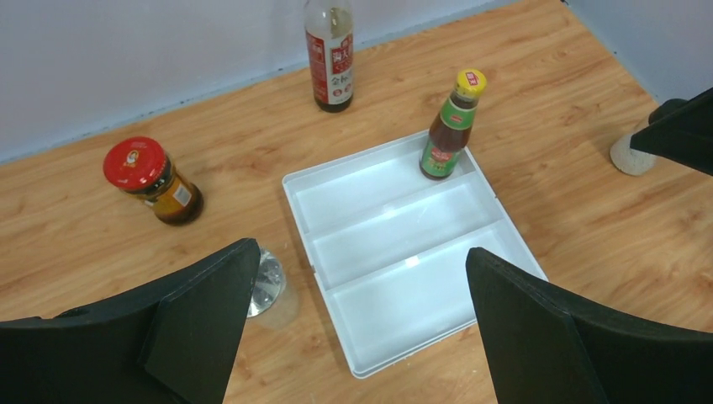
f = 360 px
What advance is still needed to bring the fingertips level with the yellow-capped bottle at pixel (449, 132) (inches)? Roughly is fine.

Close to 11in.

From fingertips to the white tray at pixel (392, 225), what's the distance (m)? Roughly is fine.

It measures 0.38m.

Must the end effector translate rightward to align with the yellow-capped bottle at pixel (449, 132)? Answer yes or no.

yes

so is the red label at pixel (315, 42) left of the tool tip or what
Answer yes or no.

yes

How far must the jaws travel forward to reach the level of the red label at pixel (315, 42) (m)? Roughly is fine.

Looks like 0.38m.

